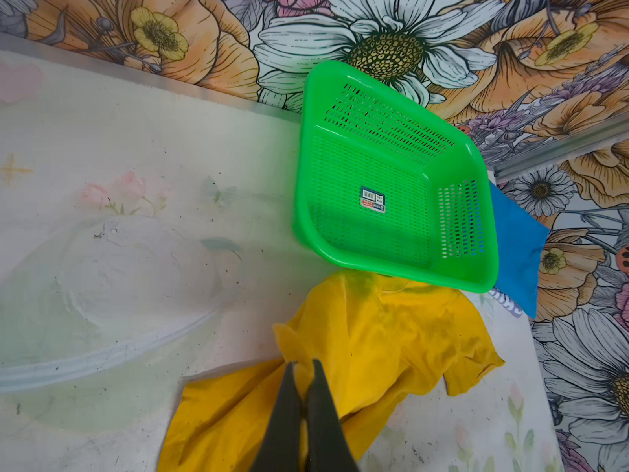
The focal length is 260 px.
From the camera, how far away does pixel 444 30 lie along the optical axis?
1.100 feet

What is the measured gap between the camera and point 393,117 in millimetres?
431

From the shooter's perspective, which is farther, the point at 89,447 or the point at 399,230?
the point at 399,230

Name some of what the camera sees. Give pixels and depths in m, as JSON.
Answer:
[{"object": "small barcode sticker", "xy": [373, 200], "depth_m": 0.465}]

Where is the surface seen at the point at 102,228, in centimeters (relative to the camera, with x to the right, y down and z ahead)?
(-22.4, -0.8, 27.0)

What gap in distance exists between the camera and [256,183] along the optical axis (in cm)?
36.8

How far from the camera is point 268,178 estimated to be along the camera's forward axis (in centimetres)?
37.9

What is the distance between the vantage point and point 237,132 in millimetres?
368

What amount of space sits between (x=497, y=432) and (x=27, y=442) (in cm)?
67.1

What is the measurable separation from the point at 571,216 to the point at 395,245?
0.501m

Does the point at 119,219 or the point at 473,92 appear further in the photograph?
the point at 473,92

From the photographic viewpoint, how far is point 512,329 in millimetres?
608

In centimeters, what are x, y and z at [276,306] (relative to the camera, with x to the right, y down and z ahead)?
(-5.1, 8.5, 34.8)

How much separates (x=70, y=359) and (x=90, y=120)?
23.4 centimetres

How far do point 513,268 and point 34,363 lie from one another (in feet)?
2.443

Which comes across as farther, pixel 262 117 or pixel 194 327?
pixel 262 117

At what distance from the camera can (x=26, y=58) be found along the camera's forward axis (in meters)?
0.263

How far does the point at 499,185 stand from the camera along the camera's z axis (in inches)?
30.77
